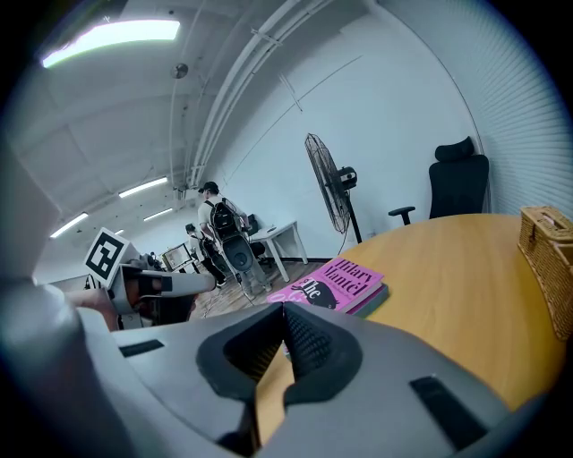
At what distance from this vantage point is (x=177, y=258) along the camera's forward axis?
2641 mm

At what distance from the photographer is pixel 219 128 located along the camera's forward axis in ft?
5.71

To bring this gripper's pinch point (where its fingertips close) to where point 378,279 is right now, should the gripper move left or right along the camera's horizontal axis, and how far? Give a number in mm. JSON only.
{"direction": "right", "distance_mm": 184}

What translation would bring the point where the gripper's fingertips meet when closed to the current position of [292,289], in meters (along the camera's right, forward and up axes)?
(0.018, 0.222, -0.085)

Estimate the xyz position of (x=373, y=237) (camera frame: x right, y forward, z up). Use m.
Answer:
(0.372, 0.533, -0.011)

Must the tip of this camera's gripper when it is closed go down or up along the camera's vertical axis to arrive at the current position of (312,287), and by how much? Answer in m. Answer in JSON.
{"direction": "down", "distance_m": 0.071}

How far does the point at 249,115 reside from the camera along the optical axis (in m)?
1.67

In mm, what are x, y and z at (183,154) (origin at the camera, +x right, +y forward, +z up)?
(-2617, 2587, 2013)

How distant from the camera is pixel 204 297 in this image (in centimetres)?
233.2

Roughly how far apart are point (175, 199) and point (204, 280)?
530.6cm

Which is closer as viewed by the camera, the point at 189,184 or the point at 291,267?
the point at 291,267

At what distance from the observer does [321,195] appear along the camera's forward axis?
1538 millimetres

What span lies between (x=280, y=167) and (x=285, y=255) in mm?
1500

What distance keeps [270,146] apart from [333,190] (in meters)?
1.34

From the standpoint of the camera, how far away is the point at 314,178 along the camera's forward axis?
4.935 ft

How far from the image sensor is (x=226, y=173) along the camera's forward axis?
8.939ft

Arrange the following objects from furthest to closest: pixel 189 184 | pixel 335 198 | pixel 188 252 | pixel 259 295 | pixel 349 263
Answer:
pixel 189 184 → pixel 188 252 → pixel 259 295 → pixel 335 198 → pixel 349 263

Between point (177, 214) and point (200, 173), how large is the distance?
214.5 centimetres

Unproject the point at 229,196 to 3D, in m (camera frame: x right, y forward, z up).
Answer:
(-1.383, 3.001, 0.913)

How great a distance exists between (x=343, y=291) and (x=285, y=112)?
77.00 inches

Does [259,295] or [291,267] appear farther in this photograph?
[291,267]

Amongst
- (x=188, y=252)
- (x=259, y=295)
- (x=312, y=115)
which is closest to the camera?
(x=312, y=115)

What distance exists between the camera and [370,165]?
1059 millimetres

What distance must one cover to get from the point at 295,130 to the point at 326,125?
399 mm

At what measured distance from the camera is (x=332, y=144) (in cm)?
119.2

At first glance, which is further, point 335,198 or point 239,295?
point 239,295

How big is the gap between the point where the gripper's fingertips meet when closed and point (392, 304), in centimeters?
27.1
